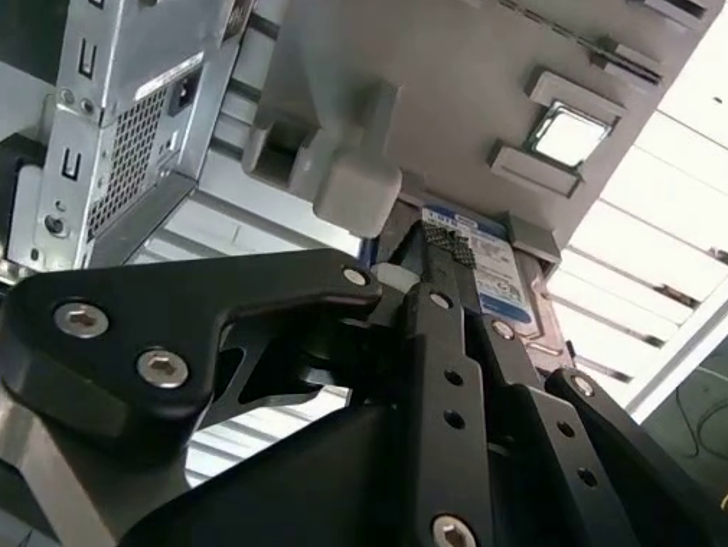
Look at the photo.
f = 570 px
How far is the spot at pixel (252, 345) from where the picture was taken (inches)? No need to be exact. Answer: Approximately 4in.
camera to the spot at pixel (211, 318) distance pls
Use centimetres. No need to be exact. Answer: Approximately 9cm.
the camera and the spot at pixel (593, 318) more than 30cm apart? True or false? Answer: True.
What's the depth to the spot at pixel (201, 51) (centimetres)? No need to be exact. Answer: Approximately 26cm.
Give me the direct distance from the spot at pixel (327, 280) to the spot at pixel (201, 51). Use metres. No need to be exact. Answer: Approximately 0.20m.
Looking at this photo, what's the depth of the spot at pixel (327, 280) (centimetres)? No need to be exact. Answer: Approximately 11cm.
